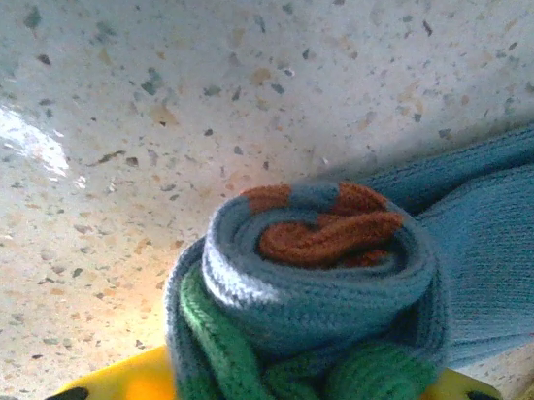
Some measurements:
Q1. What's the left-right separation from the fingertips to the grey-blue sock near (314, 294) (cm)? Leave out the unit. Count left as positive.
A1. -0.6

